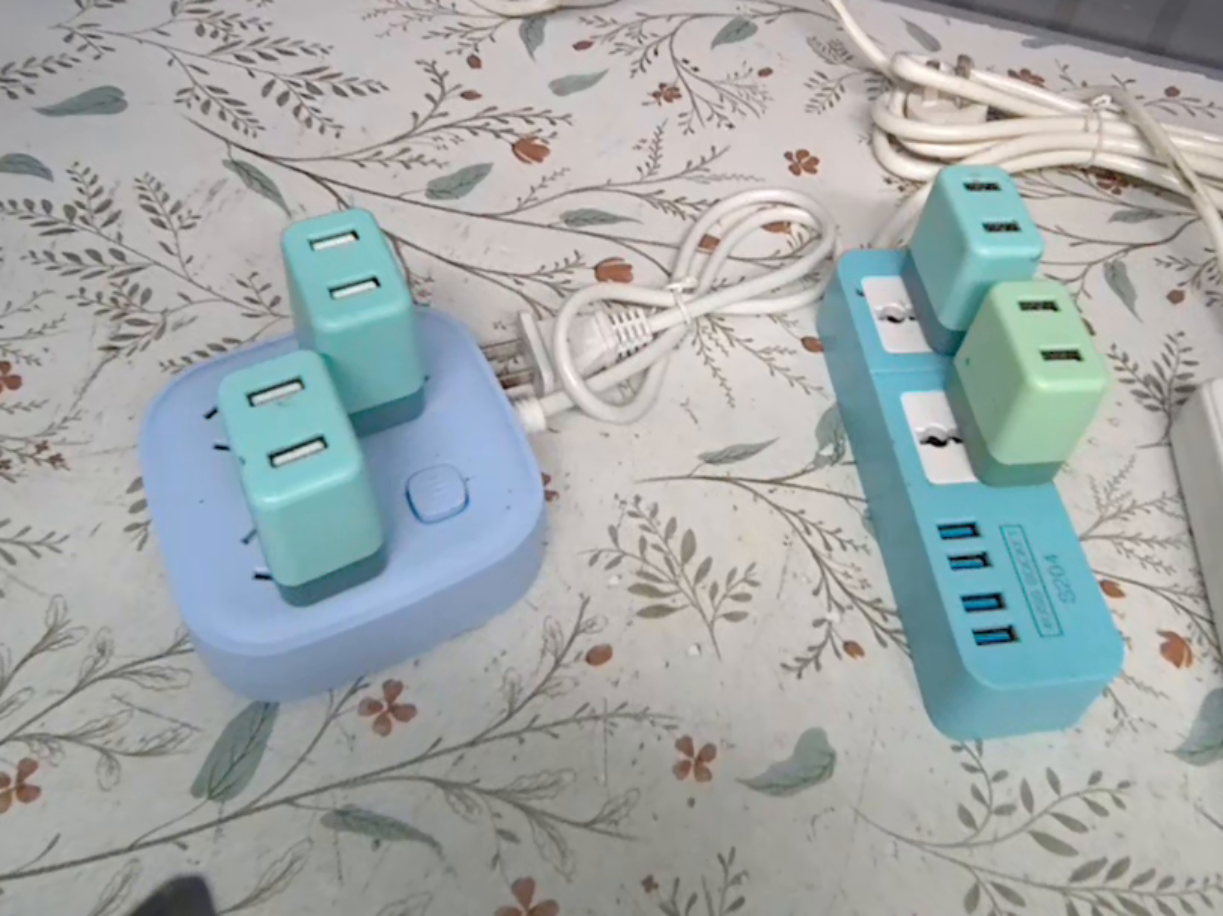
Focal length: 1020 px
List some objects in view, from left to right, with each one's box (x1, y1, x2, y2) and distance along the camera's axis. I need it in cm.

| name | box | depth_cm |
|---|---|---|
| blue power strip | [140, 308, 546, 701] | 28.3 |
| teal USB charger | [217, 347, 387, 605] | 23.5 |
| teal USB charger | [283, 209, 426, 435] | 26.0 |
| blue power strip | [817, 251, 1124, 742] | 28.2 |
| green cube plug adapter | [907, 165, 1042, 356] | 31.4 |
| green cube plug adapter | [954, 278, 1110, 486] | 27.9 |

